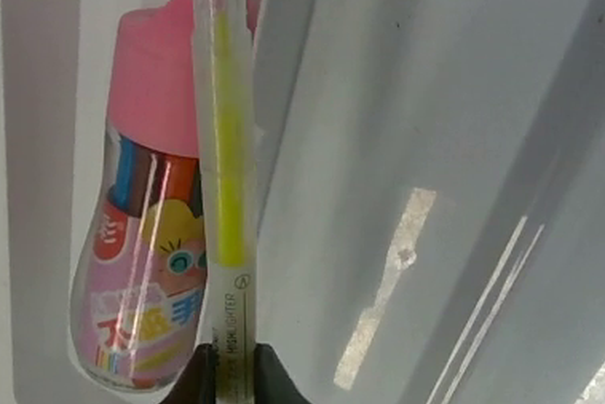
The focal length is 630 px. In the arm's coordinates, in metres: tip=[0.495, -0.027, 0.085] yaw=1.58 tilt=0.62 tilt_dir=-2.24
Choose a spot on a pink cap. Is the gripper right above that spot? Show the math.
Pink cap: pixel (152, 104)
Going straight down, the gripper lands at: (238, 349)
Error right in the picture ≈ -0.041 m
Error up in the picture ≈ 0.046 m
Picture right, in the arm's axes = (cos(yaw), sin(yaw)) = (cos(1.58), sin(1.58)) = (-0.009, 1.000)
Picture up, in the arm's axes = (-sin(yaw), cos(yaw)) = (-1.000, -0.009)
Move = error right × picture right + error up × picture up = -0.041 × (-0.009, 1.000) + 0.046 × (-1.000, -0.009) = (-0.046, -0.041) m
Goal = tip + move = (0.495, -0.027) + (-0.046, -0.041) = (0.449, -0.068) m
Length of the move = √((-0.046)² + (-0.041)²) = 0.062 m
Lined up (within 0.02 m)? 0.062 ≥ 0.02, so no
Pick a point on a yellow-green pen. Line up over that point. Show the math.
Yellow-green pen: pixel (222, 43)
Going straight down, the gripper lands at: (238, 349)
Error right in the picture ≈ 0.004 m
Error up in the picture ≈ 0.070 m
Picture right, in the arm's axes = (cos(yaw), sin(yaw)) = (cos(1.58), sin(1.58)) = (-0.009, 1.000)
Picture up, in the arm's axes = (-sin(yaw), cos(yaw)) = (-1.000, -0.009)
Move = error right × picture right + error up × picture up = 0.004 × (-0.009, 1.000) + 0.070 × (-1.000, -0.009) = (-0.070, 0.003) m
Goal = tip + move = (0.495, -0.027) + (-0.070, 0.003) = (0.425, -0.024) m
Length of the move = √((-0.070)² + 0.003²) = 0.070 m
Lined up before moving (within 0.02 m)? 0.070 ≥ 0.02, so no
